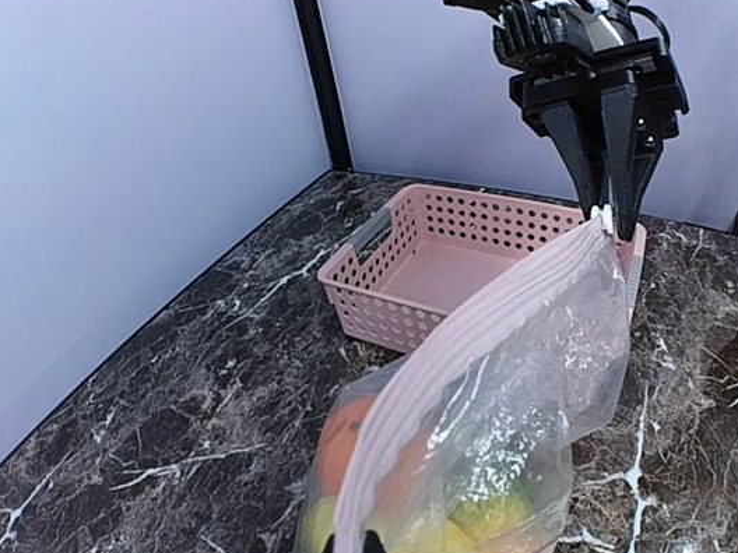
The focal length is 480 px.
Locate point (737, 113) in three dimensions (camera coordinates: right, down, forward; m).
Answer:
(0.522, -0.234, 0.515)

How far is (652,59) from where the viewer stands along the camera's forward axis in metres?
0.208

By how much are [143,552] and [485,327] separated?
0.380m

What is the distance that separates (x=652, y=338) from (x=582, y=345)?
0.333 meters

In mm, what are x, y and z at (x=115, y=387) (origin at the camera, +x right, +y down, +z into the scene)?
(-304, 132, 509)

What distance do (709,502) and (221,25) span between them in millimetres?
827

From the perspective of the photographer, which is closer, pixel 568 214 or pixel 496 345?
pixel 496 345

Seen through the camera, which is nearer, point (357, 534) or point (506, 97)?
point (357, 534)

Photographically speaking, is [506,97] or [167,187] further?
[506,97]

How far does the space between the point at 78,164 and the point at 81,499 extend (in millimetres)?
389

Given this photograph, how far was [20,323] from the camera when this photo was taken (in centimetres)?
46.6

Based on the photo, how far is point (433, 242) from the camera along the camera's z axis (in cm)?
62.8

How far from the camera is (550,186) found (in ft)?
2.471

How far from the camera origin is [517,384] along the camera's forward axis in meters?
0.151

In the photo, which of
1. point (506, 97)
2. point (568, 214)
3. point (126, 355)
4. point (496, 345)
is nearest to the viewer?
point (496, 345)

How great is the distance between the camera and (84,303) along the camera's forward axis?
0.542m

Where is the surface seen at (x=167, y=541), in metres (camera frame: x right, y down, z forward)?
(-0.173, 0.228, 0.344)

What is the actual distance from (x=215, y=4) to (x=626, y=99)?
0.631m

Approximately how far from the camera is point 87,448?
0.437 metres

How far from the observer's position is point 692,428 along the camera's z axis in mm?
345

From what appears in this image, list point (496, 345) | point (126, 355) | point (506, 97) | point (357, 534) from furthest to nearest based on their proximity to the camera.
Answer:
point (506, 97) > point (126, 355) > point (496, 345) > point (357, 534)

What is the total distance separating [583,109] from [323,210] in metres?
0.555

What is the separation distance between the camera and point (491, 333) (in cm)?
13.2
